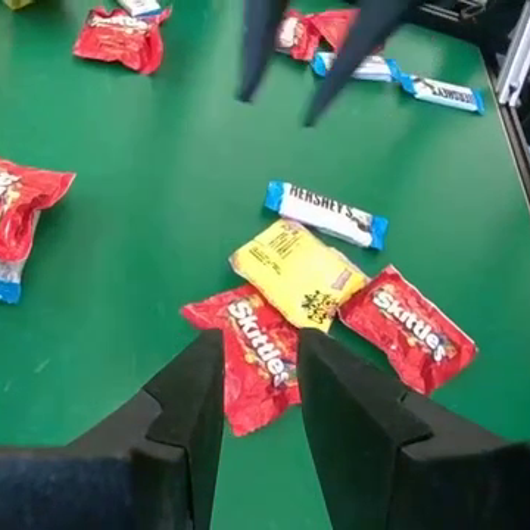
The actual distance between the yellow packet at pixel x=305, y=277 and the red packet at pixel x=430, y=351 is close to 0.094 metres.
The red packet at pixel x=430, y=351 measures 0.081 metres across.
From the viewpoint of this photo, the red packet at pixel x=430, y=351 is 0.311 metres away.
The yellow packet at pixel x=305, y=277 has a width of 0.071 metres.
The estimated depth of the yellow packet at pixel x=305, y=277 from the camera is 0.320 metres.
